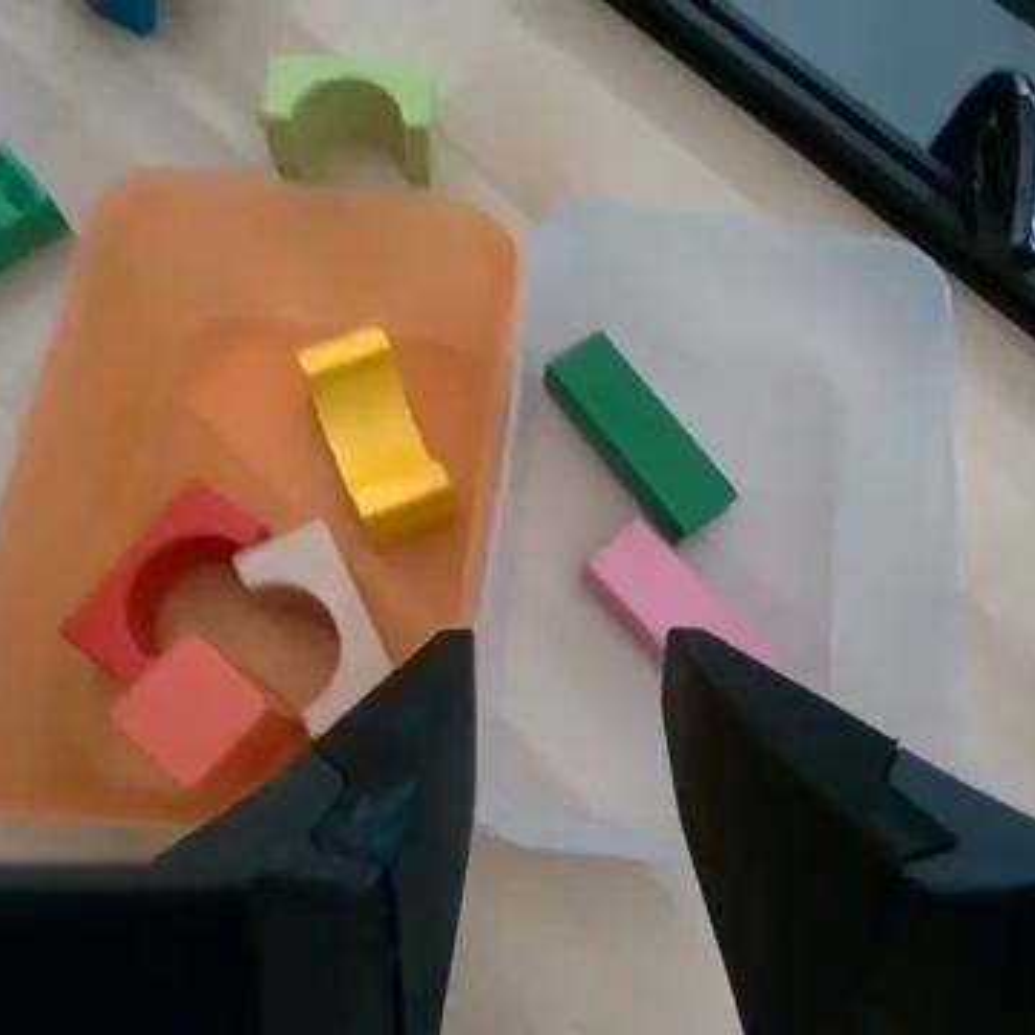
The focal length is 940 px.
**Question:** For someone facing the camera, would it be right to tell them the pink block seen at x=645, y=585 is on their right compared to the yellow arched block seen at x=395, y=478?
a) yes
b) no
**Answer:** b

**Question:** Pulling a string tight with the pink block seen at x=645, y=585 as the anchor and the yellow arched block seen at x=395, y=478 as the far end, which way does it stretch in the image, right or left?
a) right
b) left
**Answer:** b

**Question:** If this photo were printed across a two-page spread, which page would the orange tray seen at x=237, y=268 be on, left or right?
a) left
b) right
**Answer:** a

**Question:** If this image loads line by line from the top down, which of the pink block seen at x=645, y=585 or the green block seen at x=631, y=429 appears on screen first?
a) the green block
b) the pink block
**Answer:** a

